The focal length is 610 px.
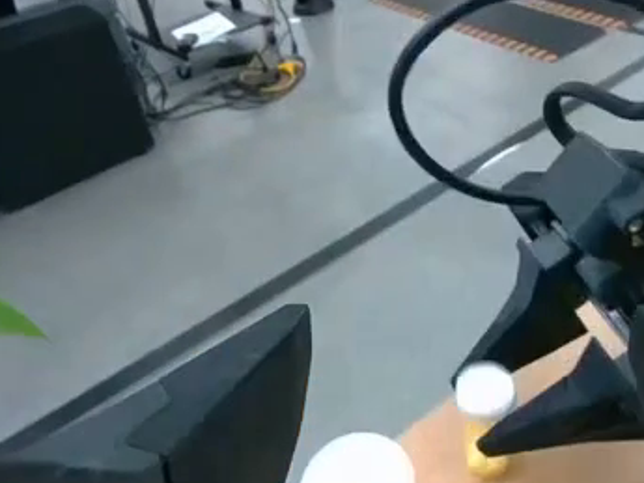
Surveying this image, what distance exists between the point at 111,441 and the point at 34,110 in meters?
2.477

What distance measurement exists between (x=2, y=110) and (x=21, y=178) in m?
0.258

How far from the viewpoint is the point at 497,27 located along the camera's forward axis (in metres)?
3.035

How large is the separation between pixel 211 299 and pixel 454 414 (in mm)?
1612

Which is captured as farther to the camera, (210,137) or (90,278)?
(210,137)

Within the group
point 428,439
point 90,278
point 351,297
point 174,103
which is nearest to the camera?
point 428,439

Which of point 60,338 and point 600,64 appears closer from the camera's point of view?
point 60,338

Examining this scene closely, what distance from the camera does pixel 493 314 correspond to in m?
1.631

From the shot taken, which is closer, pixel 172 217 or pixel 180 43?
pixel 172 217

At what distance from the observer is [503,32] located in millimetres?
2987

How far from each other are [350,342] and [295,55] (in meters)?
1.879

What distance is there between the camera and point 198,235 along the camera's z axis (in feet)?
7.009

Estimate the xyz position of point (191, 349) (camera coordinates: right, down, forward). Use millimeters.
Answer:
(-349, 297, 1746)

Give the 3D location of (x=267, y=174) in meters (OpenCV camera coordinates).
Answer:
(-0.194, -0.255, 2.349)

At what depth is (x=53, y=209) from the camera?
2.400 m

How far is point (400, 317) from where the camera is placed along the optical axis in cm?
168.6

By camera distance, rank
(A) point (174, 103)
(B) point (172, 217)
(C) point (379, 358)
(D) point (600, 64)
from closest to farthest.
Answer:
(C) point (379, 358), (B) point (172, 217), (D) point (600, 64), (A) point (174, 103)

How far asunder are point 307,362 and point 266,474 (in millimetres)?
22

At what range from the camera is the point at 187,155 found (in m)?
2.548

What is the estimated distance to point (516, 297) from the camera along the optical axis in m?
0.279

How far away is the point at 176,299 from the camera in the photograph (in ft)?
6.268

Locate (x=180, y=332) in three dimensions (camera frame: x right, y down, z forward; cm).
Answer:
(-39.1, 25.8, 180.4)

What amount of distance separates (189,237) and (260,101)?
932mm
